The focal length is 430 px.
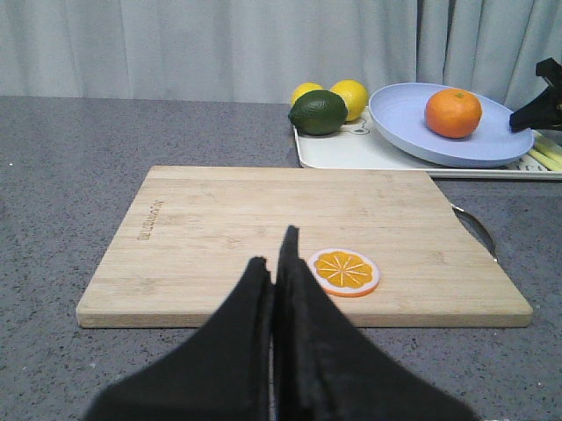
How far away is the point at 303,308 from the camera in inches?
3.53

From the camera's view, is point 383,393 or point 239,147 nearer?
point 383,393

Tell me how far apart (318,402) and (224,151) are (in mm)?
555

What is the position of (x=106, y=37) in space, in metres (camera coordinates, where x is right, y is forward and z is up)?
(-0.300, 0.744, 0.264)

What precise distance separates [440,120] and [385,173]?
15.0 cm

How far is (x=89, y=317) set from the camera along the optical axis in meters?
0.30

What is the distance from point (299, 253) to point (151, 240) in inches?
5.13

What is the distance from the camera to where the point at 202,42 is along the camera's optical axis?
0.76 metres

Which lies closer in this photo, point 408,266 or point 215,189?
point 408,266

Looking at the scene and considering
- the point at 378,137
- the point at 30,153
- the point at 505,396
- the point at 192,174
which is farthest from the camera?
the point at 378,137

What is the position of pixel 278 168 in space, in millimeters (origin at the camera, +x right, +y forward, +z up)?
(-4, 517, 27)

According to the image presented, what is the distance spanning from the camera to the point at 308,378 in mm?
70

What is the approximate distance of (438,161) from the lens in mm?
544

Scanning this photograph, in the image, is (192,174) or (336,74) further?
(336,74)

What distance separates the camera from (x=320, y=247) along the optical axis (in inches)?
14.83

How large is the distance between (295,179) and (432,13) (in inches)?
17.83

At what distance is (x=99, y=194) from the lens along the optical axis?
481mm

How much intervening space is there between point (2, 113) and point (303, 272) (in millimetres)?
771

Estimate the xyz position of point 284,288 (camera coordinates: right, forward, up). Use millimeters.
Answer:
(1, 111, -25)

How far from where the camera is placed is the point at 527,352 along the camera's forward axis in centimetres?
30.3

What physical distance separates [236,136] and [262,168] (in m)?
0.16

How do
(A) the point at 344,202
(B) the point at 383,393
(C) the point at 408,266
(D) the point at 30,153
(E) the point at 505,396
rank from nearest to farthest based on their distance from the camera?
(B) the point at 383,393 < (E) the point at 505,396 < (C) the point at 408,266 < (A) the point at 344,202 < (D) the point at 30,153

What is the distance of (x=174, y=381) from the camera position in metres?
0.06
